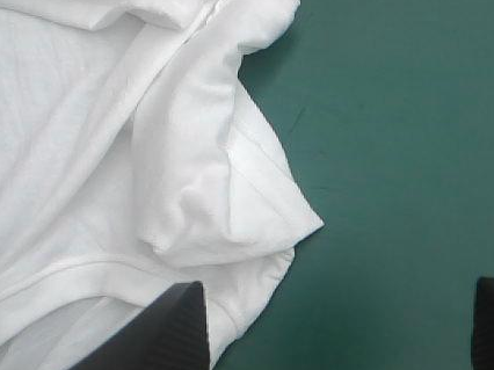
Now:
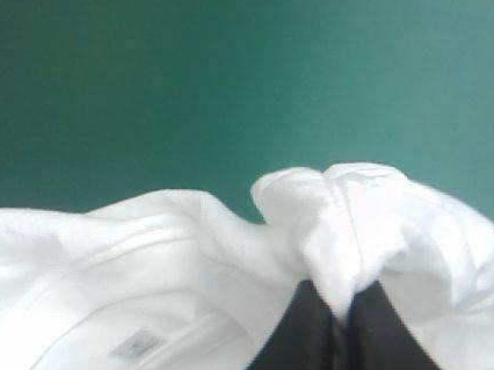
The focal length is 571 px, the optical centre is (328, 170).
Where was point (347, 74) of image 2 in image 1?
out of view
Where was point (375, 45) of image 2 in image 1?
out of view
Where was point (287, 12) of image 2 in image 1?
out of view
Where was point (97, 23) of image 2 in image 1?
out of view
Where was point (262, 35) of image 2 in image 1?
out of view
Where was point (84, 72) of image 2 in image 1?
out of view
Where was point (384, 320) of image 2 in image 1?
on the gripper
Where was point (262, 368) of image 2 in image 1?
on the gripper
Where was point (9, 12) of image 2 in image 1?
out of view
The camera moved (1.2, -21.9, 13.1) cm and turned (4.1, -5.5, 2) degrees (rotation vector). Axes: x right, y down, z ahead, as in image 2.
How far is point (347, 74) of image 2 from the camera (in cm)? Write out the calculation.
Same point in image 1: out of view, so can't triangulate
Depth by eye ≈ 28.6 cm
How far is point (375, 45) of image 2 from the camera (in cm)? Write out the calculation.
Same point in image 1: out of view, so can't triangulate
Depth by eye ≈ 29.0 cm
